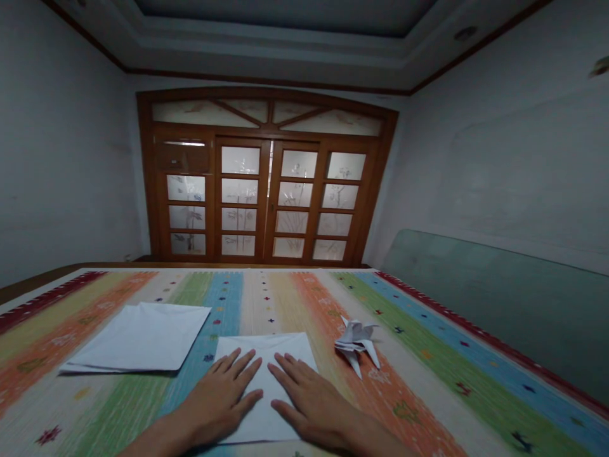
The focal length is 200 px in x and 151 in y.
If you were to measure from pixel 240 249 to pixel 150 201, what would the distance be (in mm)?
1317

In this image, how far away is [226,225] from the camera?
234.5cm

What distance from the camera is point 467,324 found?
27.69 inches

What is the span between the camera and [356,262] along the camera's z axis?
289.8 centimetres

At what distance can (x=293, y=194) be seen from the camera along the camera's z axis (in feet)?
7.666

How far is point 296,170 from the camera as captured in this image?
7.178 ft

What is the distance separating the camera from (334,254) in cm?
279.4

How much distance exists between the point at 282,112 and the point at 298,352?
238.1 cm

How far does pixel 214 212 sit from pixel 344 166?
1637 millimetres

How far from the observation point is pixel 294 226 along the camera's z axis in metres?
2.485

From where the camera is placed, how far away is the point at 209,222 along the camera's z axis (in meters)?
2.229

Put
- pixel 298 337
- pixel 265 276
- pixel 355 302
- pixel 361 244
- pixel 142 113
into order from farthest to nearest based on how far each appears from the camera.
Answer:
pixel 361 244 → pixel 142 113 → pixel 265 276 → pixel 355 302 → pixel 298 337

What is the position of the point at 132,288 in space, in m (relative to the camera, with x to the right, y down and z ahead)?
(-0.604, 0.282, 0.601)

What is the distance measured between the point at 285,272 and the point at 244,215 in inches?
63.03

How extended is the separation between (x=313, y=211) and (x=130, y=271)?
198.8cm

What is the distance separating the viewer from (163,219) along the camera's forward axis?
7.014 feet

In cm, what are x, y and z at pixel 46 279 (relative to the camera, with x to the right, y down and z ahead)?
(-99.3, 26.3, 60.1)

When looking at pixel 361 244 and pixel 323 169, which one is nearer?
pixel 323 169

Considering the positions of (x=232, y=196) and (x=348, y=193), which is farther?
(x=348, y=193)

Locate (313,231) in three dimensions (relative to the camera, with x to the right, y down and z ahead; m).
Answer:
(0.103, 0.050, 2.543)

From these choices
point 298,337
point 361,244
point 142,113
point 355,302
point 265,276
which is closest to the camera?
point 298,337

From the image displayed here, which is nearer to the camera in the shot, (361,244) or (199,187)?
(199,187)

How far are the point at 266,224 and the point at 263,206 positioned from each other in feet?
0.906
